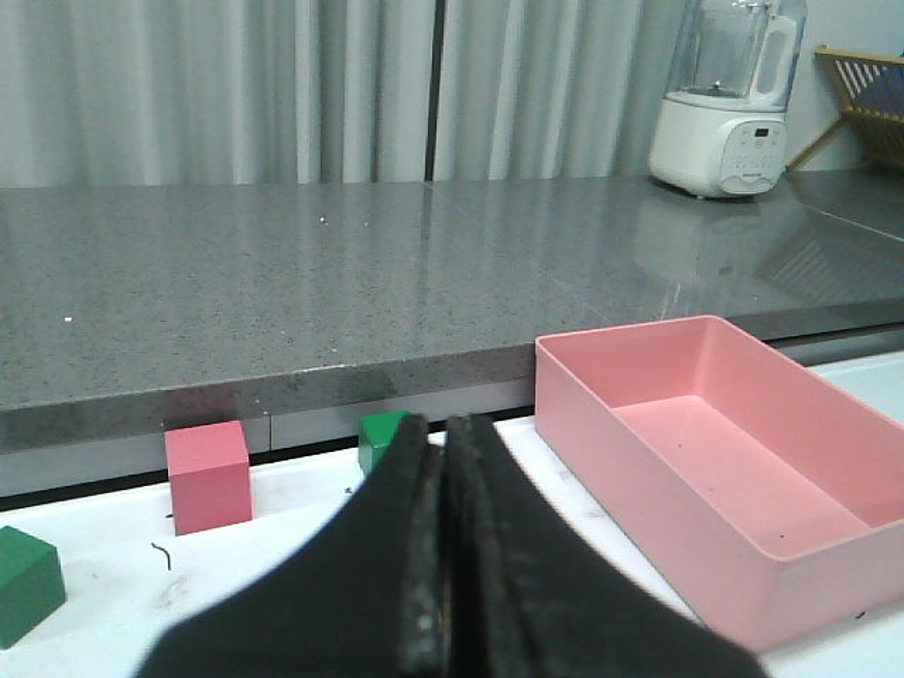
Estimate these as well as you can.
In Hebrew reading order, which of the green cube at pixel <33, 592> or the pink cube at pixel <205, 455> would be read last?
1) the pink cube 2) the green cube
2
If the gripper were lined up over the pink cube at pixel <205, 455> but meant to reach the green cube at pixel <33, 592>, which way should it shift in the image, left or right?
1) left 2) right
1
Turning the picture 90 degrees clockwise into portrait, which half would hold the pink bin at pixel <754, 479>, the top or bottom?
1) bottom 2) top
1
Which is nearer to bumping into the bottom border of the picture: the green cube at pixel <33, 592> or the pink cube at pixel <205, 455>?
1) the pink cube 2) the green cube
2
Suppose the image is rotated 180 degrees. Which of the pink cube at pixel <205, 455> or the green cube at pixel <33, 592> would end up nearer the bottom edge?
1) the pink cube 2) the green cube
1
